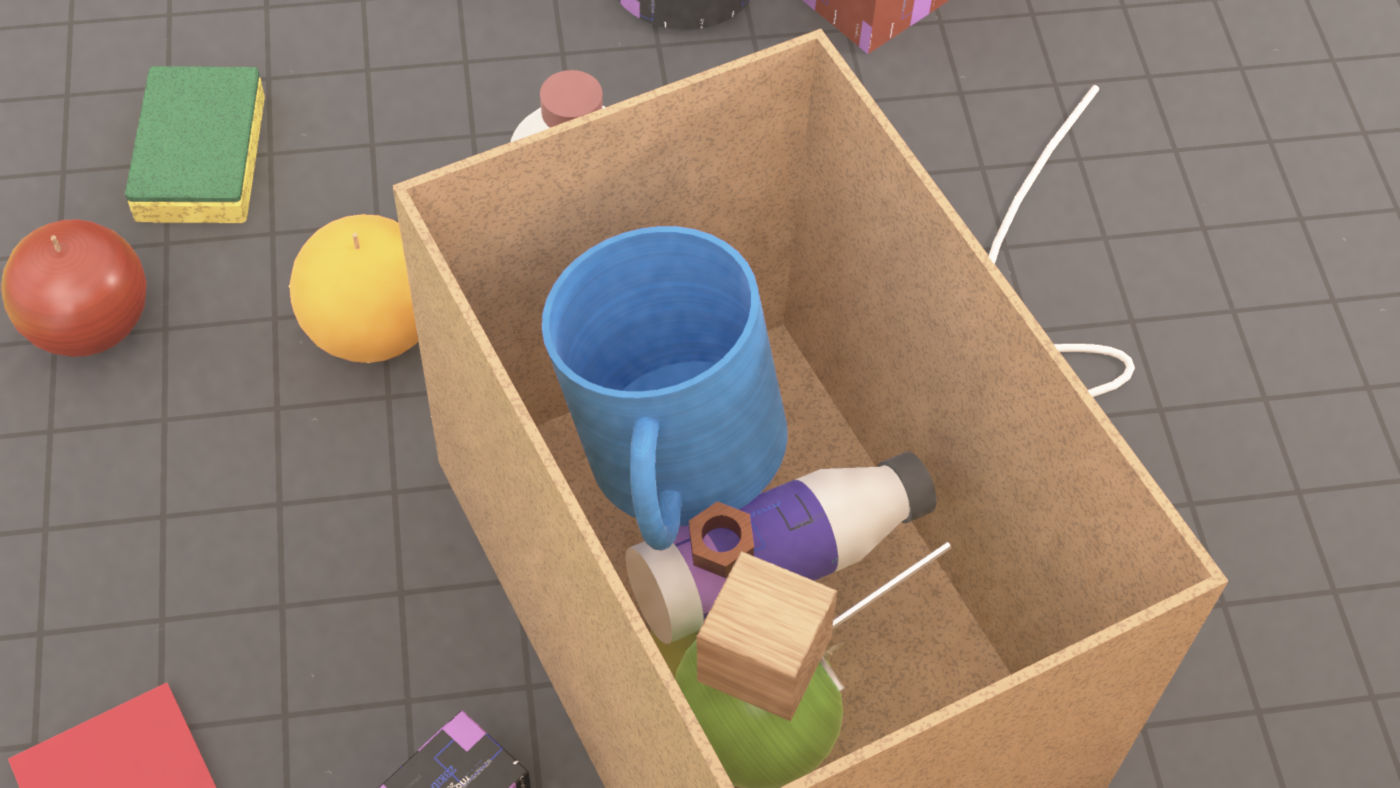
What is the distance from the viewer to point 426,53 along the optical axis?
1.097m

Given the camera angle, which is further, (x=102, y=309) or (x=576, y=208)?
(x=102, y=309)

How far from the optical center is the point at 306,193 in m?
1.038

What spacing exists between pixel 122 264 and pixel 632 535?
0.953ft

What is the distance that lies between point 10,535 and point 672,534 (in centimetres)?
35.8

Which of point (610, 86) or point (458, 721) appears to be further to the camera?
point (610, 86)

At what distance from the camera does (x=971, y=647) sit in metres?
0.898

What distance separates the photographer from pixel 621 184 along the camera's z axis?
2.724ft

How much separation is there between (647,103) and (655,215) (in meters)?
0.079

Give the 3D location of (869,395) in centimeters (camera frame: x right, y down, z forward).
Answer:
(8.3, 0.1, 92.1)

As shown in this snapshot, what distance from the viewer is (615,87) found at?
3.568ft

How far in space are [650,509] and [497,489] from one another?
0.103m

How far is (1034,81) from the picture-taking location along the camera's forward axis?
3.610 ft

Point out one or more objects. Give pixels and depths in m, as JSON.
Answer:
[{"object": "nut", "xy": [716, 521], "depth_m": 0.792}, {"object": "hex key", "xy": [872, 597], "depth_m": 0.779}]

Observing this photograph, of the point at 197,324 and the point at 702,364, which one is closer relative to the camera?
the point at 702,364

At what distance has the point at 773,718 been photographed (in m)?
0.756

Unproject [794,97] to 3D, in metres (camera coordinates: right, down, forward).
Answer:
(0.042, -0.133, 0.841)

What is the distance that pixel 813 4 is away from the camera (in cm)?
112.2
